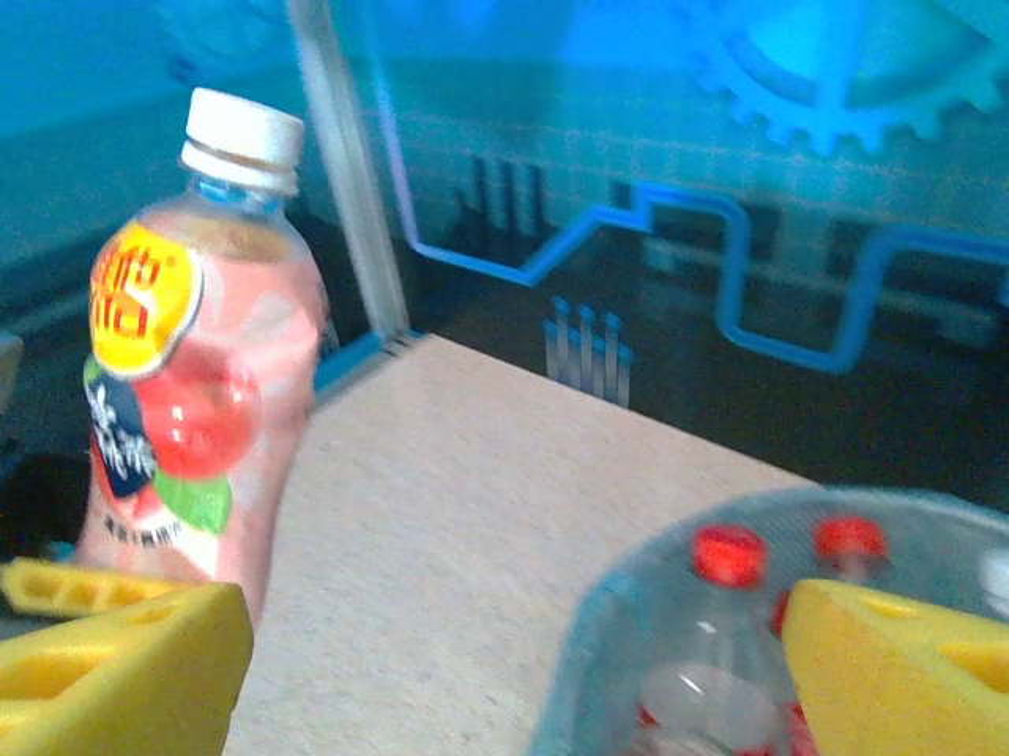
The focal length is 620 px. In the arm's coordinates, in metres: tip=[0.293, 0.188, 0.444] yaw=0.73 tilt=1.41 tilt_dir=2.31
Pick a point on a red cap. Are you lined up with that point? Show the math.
Red cap: pixel (730, 552)
Going straight down, the gripper lands: below the image
Offset right in the image ≈ 0.081 m
Offset up in the image ≈ 0.115 m
Image right, in the arm's axes = (cos(yaw), sin(yaw)) = (cos(0.73), sin(0.73)) = (0.745, 0.667)
Image up, in the arm's axes = (-sin(yaw), cos(yaw)) = (-0.667, 0.745)
Move = offset right · image right + offset up · image up = 0.081 · (0.745, 0.667) + 0.115 · (-0.667, 0.745) = (-0.016, 0.140) m
Goal = tip + move = (0.293, 0.188) + (-0.016, 0.140) = (0.277, 0.328) m
Distance to move = √((-0.016)² + 0.140²) = 0.141 m
Lined up (within 0.02 m)? 0.141 ≥ 0.02, so no
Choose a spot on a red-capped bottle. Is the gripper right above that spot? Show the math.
Red-capped bottle: pixel (716, 693)
Going straight down, the gripper lands: below the image
Offset right in the image ≈ 0.071 m
Offset up in the image ≈ 0.080 m
Image right, in the arm's axes = (cos(yaw), sin(yaw)) = (cos(0.73), sin(0.73)) = (0.745, 0.667)
Image up, in the arm's axes = (-sin(yaw), cos(yaw)) = (-0.667, 0.745)
Move = offset right · image right + offset up · image up = 0.071 · (0.745, 0.667) + 0.080 · (-0.667, 0.745) = (0.000, 0.107) m
Goal = tip + move = (0.293, 0.188) + (0.000, 0.107) = (0.293, 0.295) m
Distance to move = √(0.000² + 0.107²) = 0.107 m
Lined up (within 0.02 m)? 0.107 ≥ 0.02, so no
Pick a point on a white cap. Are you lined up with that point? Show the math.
White cap: pixel (243, 142)
Going straight down, the gripper lands: below the image
Offset right in the image ≈ -0.070 m
Offset up in the image ≈ 0.120 m
Image right, in the arm's axes = (cos(yaw), sin(yaw)) = (cos(0.73), sin(0.73)) = (0.745, 0.667)
Image up, in the arm's axes = (-sin(yaw), cos(yaw)) = (-0.667, 0.745)
Move = offset right · image right + offset up · image up = -0.070 · (0.745, 0.667) + 0.120 · (-0.667, 0.745) = (-0.132, 0.043) m
Goal = tip + move = (0.293, 0.188) + (-0.132, 0.043) = (0.161, 0.231) m
Distance to move = √((-0.132)² + 0.043²) = 0.139 m
Lined up (within 0.02 m)? 0.139 ≥ 0.02, so no
